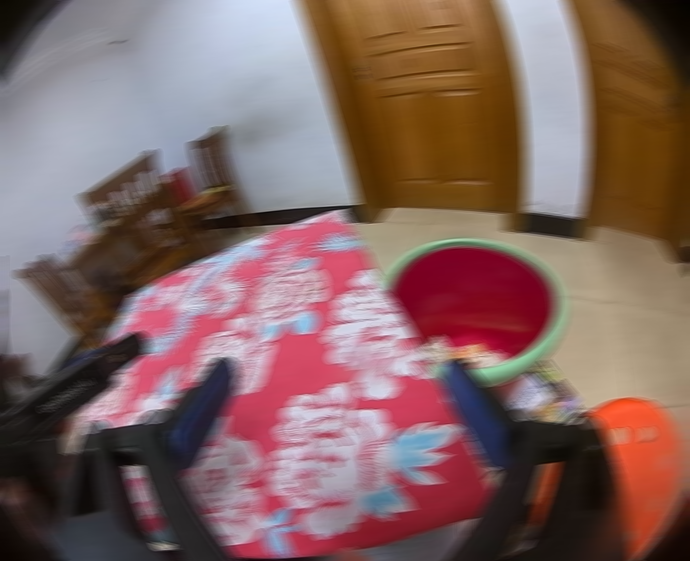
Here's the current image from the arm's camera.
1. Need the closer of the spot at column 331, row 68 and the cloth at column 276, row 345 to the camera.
cloth at column 276, row 345
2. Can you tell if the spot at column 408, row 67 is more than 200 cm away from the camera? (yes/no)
No
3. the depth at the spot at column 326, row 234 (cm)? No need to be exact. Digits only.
47
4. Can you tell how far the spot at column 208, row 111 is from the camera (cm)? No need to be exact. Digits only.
151
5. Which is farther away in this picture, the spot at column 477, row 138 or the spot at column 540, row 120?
spot at column 477, row 138
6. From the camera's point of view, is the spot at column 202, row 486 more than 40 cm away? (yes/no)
No
